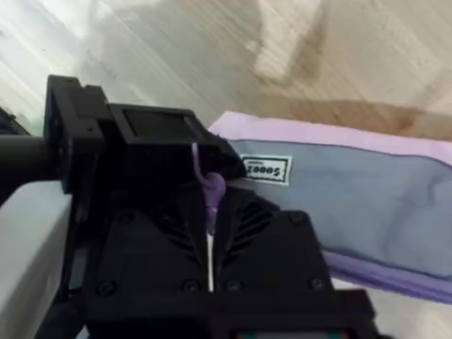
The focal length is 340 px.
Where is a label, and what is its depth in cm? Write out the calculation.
Position in the image: (267, 168)
Edge pixels: (246, 169), (289, 170)
Size in the image = sqrt((289 - 246)^2 + (170 - 169)^2) = 43 px
Real size ≈ 2.8 cm
Distance = focal length * real size / size in the image = 340 * 2.8 / 43 = 22.1 cm
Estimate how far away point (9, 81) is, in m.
0.37
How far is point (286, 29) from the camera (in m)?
0.24
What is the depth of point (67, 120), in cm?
13.9
